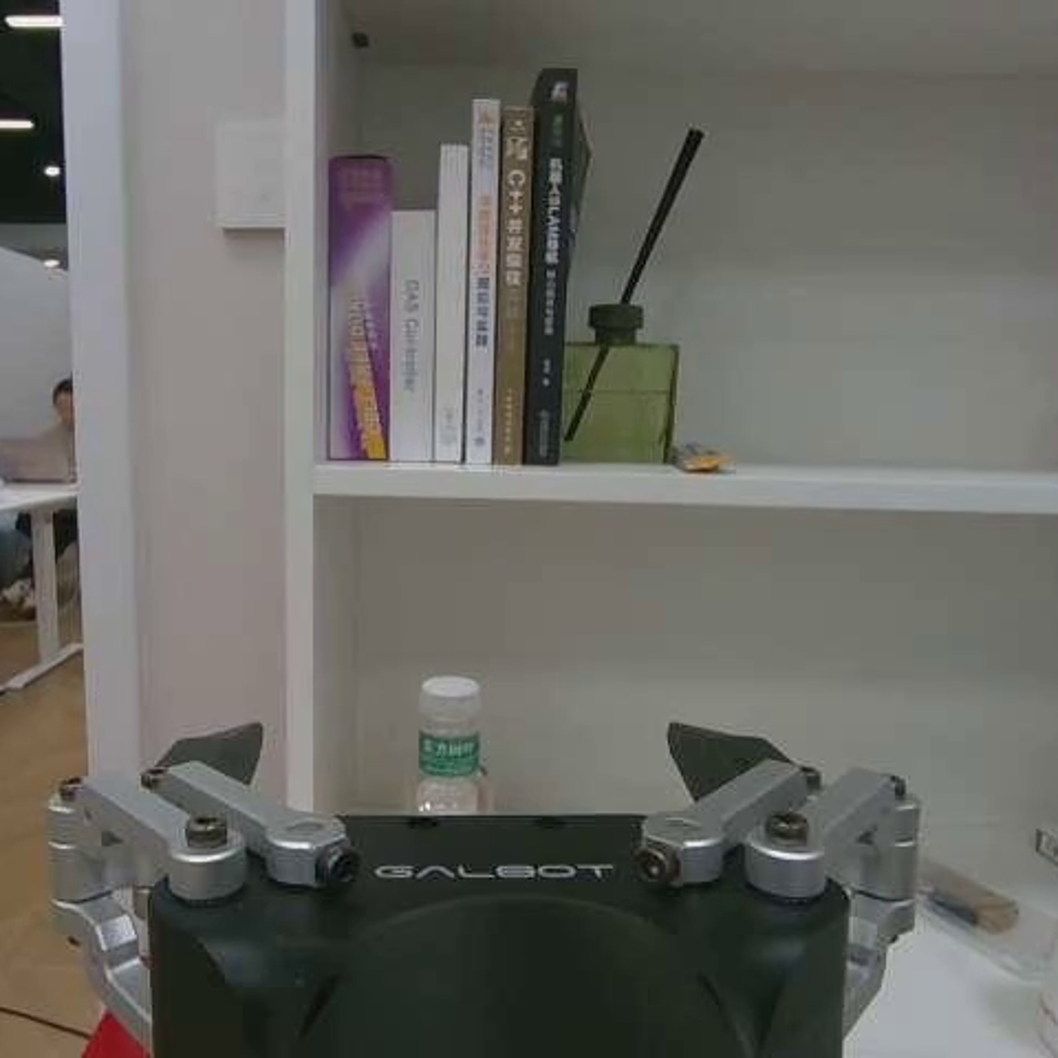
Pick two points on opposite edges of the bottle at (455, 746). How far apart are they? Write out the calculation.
Actual size ~ 3.9 cm
Opposite edges: (419, 746), (479, 746)
Size in the image = 479 - 419 = 60 px
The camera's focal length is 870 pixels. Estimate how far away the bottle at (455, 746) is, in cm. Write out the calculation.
Distance from the camera = focal length * actual size / size in the image = 870 * 3.9 / 60 = 56.5 cm
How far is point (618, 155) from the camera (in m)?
0.741
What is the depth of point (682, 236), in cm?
75.0
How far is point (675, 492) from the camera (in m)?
0.543
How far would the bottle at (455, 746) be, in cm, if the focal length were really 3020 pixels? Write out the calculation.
Distance from the camera = focal length * actual size / size in the image = 3020 * 3.9 / 60 = 196.3 cm
